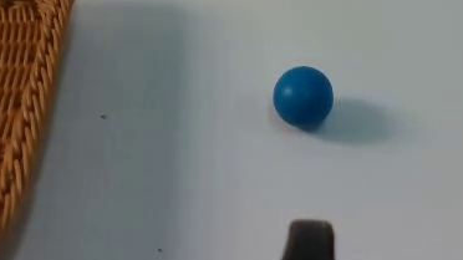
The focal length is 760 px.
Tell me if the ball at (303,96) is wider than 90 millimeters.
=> No.
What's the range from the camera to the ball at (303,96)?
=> It's 52.4 centimeters away.
